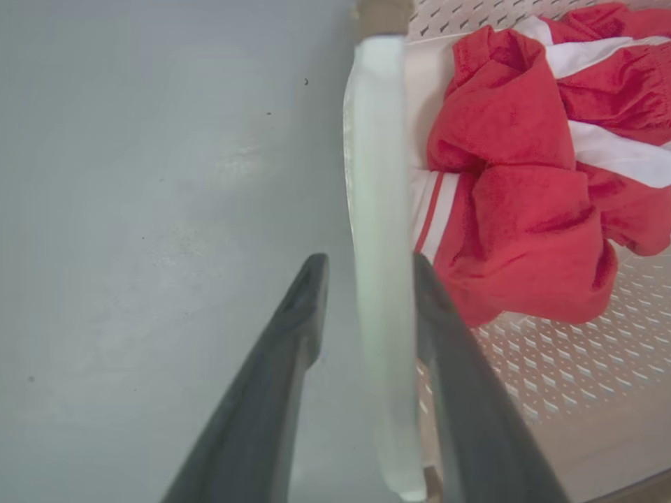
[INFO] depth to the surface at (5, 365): 26 centimeters
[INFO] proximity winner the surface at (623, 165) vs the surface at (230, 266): the surface at (623, 165)
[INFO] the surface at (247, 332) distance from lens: 26 centimeters
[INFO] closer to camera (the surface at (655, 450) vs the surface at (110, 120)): the surface at (655, 450)
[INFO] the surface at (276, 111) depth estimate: 22 centimeters
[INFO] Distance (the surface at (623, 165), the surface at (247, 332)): 27 centimeters
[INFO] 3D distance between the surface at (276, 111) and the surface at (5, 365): 26 centimeters
